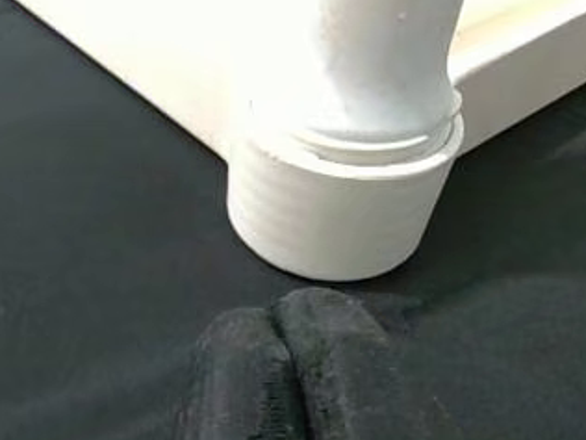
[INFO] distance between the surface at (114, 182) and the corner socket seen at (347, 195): 7.0 centimetres
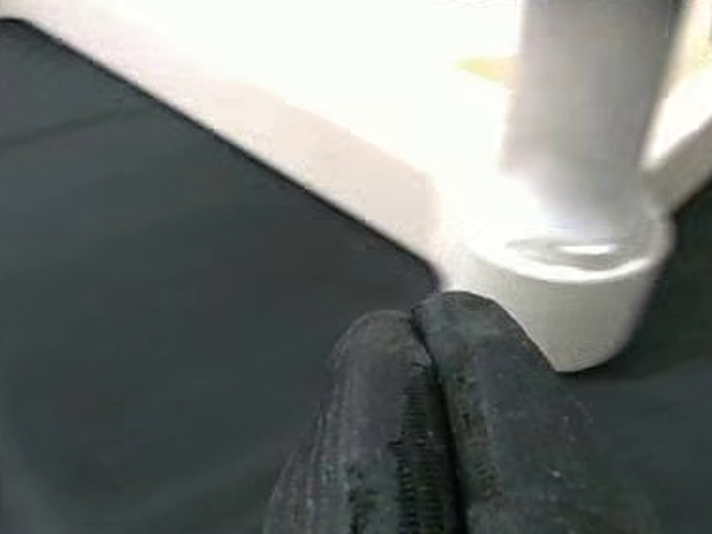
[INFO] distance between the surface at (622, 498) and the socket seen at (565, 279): 10.8 centimetres
